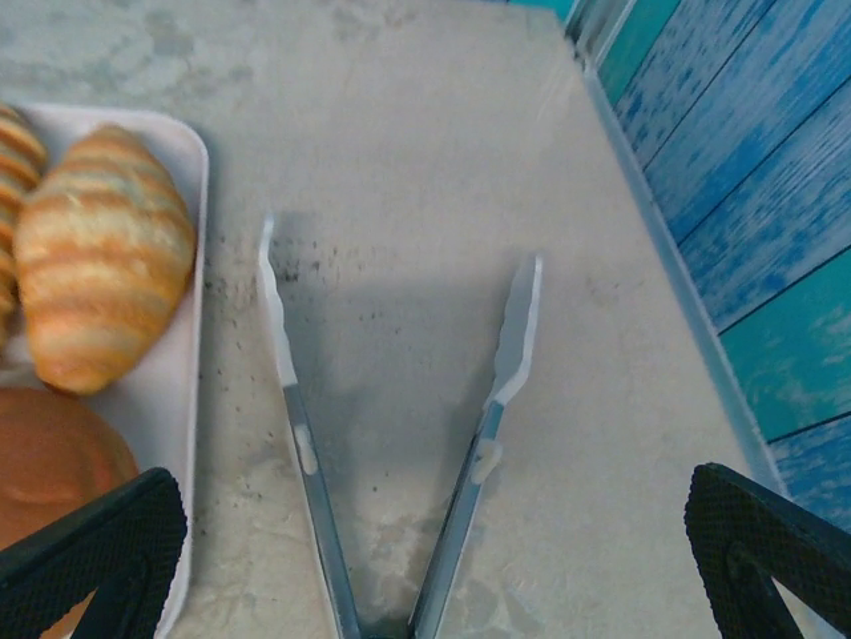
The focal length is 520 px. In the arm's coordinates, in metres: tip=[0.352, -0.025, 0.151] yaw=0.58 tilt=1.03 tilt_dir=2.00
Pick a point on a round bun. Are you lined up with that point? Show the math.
Round bun: at (47, 466)
Spot straight below the gripper: (354, 563)
Error right in the picture: about -0.106 m
Error up in the picture: about 0.022 m
Picture right, in the arm's axes = (cos(yaw), sin(yaw)) = (cos(0.58), sin(0.58)) = (0.836, 0.548)
Picture up, in the arm's axes = (-sin(yaw), cos(yaw)) = (-0.548, 0.836)
Move = error right * picture right + error up * picture up = -0.106 * (0.836, 0.548) + 0.022 * (-0.548, 0.836) = (-0.101, -0.040) m
Target = tip + move = (0.352, -0.025) + (-0.101, -0.040) = (0.251, -0.065) m
Distance to move = sqrt((-0.101)^2 + (-0.040)^2) = 0.109 m
Lined up (within 0.02 m)? 0.109 >= 0.02, so no
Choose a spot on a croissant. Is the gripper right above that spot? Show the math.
Croissant: at (100, 253)
Spot straight below the gripper: (354, 563)
Error right in the picture: about -0.115 m
Error up in the picture: about 0.107 m
Picture right, in the arm's axes = (cos(yaw), sin(yaw)) = (cos(0.58), sin(0.58)) = (0.836, 0.548)
Picture up, in the arm's axes = (-sin(yaw), cos(yaw)) = (-0.548, 0.836)
Move = error right * picture right + error up * picture up = -0.115 * (0.836, 0.548) + 0.107 * (-0.548, 0.836) = (-0.155, 0.026) m
Target = tip + move = (0.352, -0.025) + (-0.155, 0.026) = (0.197, 0.001) m
Distance to move = sqrt((-0.155)^2 + 0.026^2) = 0.157 m
Lined up (within 0.02 m)? 0.157 >= 0.02, so no
